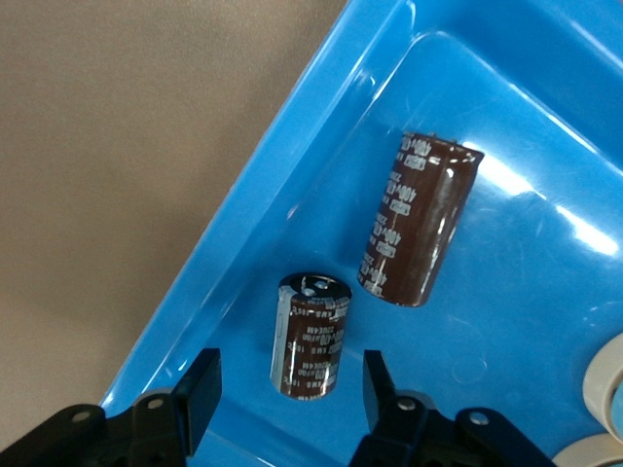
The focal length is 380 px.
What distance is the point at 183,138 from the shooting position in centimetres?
15.6

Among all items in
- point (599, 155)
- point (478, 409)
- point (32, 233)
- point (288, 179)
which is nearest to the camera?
point (478, 409)

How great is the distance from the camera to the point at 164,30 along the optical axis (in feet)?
0.472

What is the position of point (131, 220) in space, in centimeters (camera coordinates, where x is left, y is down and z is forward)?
(8.1, -0.8, 16.7)

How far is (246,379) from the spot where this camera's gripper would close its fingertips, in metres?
0.034

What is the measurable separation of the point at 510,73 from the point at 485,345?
12.0 cm

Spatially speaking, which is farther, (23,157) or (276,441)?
(276,441)

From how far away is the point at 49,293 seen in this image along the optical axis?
0.179m

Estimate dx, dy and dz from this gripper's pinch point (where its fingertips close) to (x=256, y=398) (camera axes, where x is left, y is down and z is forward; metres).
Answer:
(0.019, 0.020, 0.027)

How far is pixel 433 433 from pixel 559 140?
0.122 metres

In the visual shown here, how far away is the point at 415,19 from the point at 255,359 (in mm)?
157

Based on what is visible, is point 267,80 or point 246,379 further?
point 246,379

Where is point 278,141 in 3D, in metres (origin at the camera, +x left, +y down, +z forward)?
(0.012, -0.031, 0.123)

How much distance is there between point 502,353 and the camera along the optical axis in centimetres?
17.9

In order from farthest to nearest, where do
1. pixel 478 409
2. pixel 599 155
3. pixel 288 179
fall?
1. pixel 599 155
2. pixel 288 179
3. pixel 478 409

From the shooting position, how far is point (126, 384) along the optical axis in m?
0.154

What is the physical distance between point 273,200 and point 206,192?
0.151ft

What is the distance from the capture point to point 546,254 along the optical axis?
16.3cm

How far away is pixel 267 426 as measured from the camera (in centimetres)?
19.7

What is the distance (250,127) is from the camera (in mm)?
153

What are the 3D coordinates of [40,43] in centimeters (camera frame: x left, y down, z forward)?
(10.7, -7.6, 14.7)

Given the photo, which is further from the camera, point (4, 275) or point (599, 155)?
point (4, 275)

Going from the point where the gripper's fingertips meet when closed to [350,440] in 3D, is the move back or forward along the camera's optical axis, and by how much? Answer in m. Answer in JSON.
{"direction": "forward", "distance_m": 0.033}

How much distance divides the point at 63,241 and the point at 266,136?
0.115 metres

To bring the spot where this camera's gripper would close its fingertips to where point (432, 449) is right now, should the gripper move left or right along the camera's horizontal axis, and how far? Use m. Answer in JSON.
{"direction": "right", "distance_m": 0.043}

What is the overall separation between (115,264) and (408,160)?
138 mm

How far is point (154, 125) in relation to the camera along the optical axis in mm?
155
